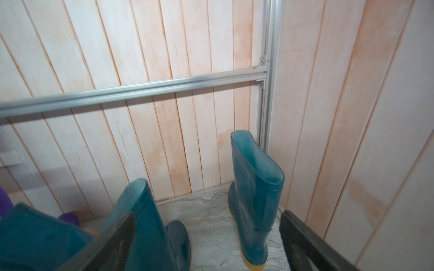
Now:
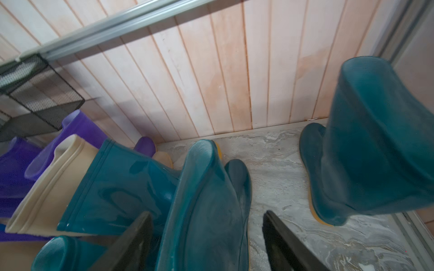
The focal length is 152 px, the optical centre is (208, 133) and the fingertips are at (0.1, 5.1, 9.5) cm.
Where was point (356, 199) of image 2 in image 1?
[256, 221]
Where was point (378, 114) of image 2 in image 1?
[251, 162]
